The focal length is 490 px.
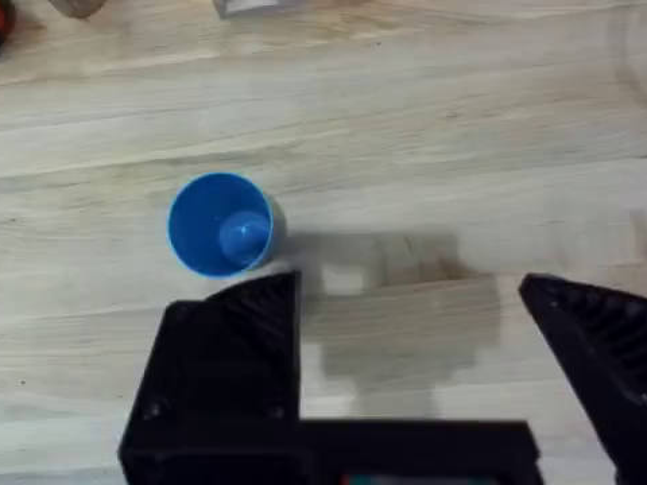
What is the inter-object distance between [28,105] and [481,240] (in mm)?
448

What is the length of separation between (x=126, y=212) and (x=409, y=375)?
0.299m

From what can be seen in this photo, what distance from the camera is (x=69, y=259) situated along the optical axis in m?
0.452

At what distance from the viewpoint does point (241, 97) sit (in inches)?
18.12

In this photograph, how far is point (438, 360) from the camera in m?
0.432

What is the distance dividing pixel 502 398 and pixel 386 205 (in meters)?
0.194

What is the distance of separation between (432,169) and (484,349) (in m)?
0.165

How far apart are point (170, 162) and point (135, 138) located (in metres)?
0.042

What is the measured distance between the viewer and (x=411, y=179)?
17.60 inches

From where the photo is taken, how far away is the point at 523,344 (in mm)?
431

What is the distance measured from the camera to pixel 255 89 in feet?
1.511

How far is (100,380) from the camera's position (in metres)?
0.442

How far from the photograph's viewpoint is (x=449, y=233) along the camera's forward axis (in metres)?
0.442

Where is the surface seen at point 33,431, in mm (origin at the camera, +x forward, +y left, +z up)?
(441, 269, -175)

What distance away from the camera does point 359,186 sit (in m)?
0.448

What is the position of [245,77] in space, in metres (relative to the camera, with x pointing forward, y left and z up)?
(0.462, 0.073, 0.156)

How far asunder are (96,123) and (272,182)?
0.596 feet

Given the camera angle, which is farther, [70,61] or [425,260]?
[70,61]

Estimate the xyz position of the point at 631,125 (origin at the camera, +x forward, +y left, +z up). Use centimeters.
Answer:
(44.5, -27.0, 10.2)

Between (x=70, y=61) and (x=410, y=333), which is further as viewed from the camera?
(x=70, y=61)
